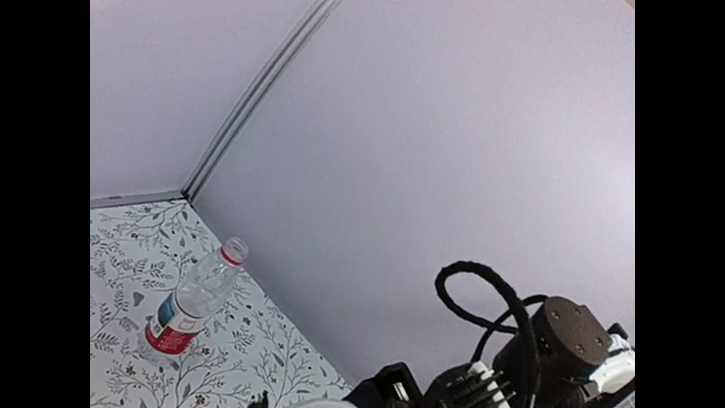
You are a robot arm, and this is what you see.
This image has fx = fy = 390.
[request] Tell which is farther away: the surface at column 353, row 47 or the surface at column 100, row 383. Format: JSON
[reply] {"estimate": "surface at column 353, row 47"}
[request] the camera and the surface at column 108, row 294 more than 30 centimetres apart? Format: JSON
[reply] {"estimate": true}
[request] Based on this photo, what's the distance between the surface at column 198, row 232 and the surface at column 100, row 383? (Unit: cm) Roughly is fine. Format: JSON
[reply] {"estimate_cm": 42}
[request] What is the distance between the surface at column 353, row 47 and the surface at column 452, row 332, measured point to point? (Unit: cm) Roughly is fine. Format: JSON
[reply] {"estimate_cm": 59}
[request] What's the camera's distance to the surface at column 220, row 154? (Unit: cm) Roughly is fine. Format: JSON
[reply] {"estimate_cm": 83}
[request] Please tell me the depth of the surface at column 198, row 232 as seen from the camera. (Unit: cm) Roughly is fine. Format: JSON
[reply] {"estimate_cm": 75}
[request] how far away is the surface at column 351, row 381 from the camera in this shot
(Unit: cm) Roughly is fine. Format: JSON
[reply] {"estimate_cm": 78}
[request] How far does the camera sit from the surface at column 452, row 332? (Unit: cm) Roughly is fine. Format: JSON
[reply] {"estimate_cm": 72}
